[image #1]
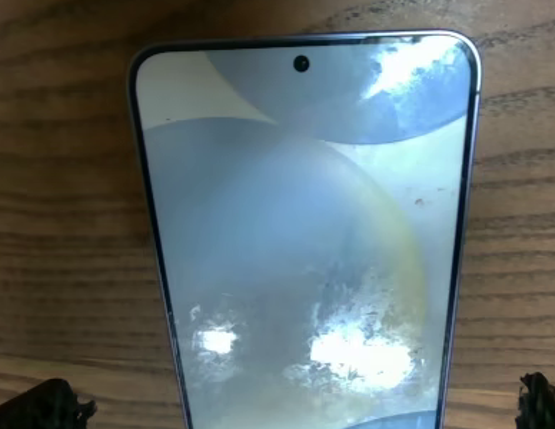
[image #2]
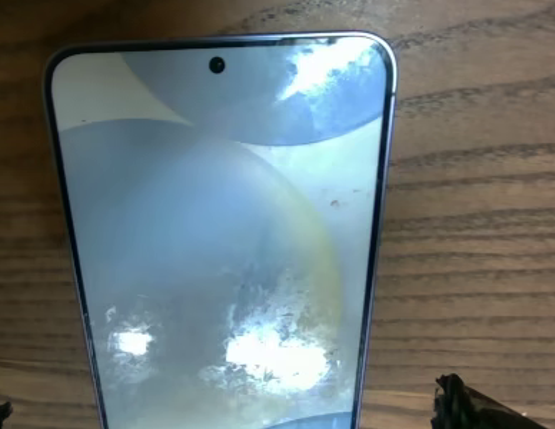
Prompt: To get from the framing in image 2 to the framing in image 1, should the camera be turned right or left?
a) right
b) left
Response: b) left

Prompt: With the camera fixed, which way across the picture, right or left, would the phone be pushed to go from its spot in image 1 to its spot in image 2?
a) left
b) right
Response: a) left

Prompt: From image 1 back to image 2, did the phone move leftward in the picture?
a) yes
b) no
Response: a) yes

